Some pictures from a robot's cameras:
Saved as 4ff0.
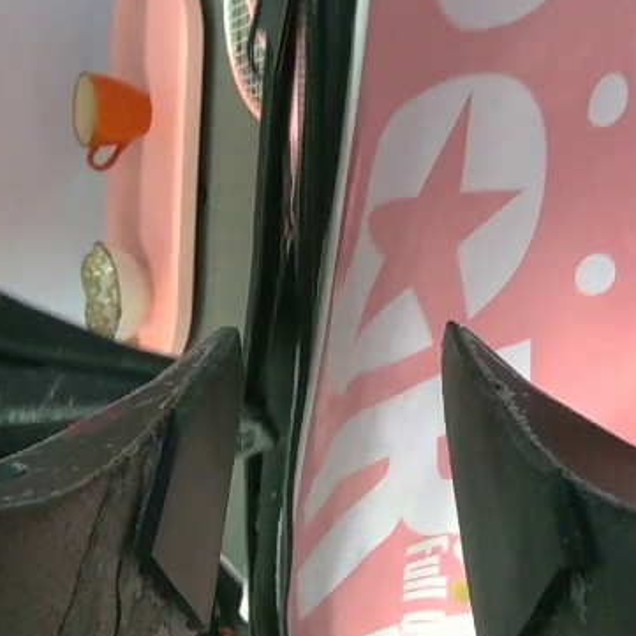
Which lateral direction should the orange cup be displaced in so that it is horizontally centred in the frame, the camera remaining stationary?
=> Right.
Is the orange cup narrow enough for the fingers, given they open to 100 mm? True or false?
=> True.
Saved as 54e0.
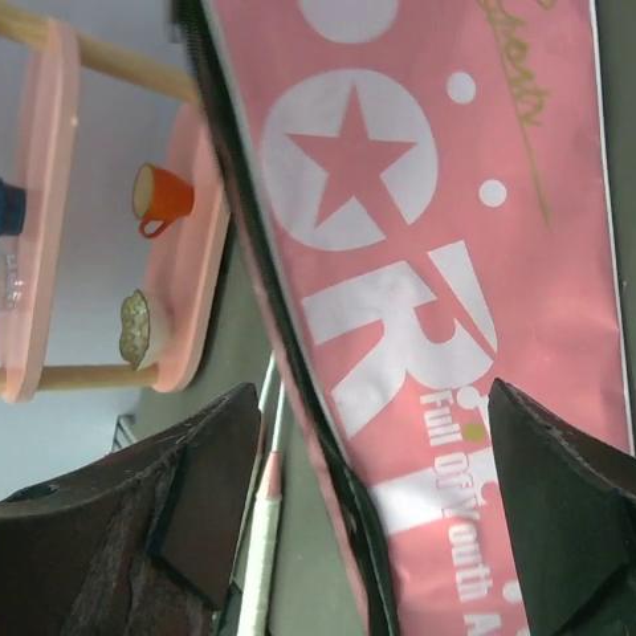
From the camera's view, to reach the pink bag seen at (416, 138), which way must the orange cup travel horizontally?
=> Right.
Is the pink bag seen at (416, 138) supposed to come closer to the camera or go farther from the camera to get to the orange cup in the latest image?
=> Farther.
